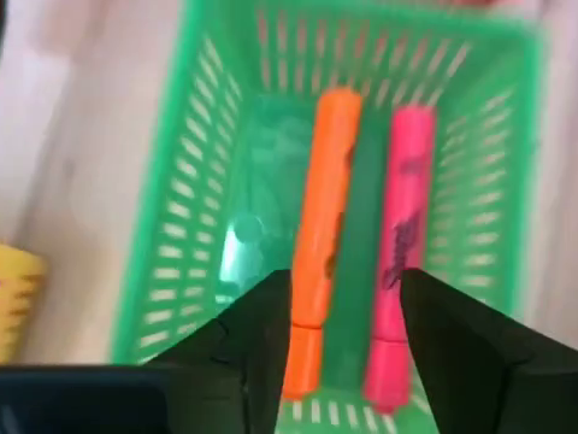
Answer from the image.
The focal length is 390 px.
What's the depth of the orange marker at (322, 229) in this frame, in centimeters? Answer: 15.1 cm
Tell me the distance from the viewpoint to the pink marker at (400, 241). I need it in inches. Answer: 5.8 in
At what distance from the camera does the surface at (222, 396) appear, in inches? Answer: 1.9 in
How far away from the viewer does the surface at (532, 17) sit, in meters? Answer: 0.179 m
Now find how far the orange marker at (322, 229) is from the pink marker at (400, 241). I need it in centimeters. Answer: 3.0 cm
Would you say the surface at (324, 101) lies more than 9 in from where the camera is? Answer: nope
